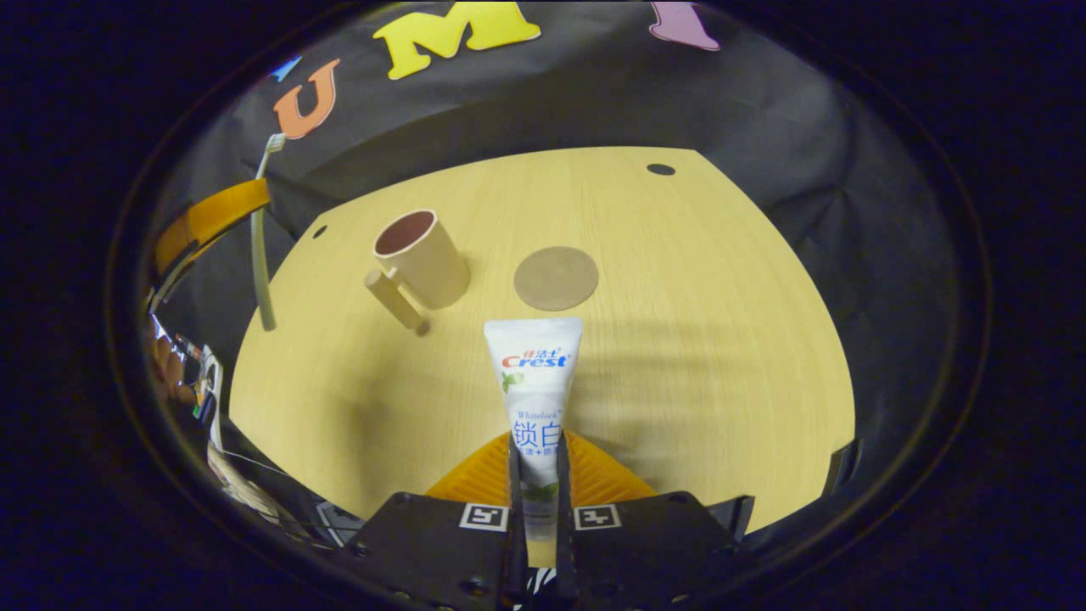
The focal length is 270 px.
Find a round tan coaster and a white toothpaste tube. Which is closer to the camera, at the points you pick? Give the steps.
Round tan coaster: pixel (556, 278), depth ≈ 29.3 cm
White toothpaste tube: pixel (533, 344), depth ≈ 11.7 cm
Depths: 11.7 < 29.3
Closer to the camera: white toothpaste tube
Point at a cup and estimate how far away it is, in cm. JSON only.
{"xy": [417, 253], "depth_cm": 21.0}
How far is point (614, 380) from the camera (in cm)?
22.1
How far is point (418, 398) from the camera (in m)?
0.234
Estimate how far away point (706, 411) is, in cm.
19.0
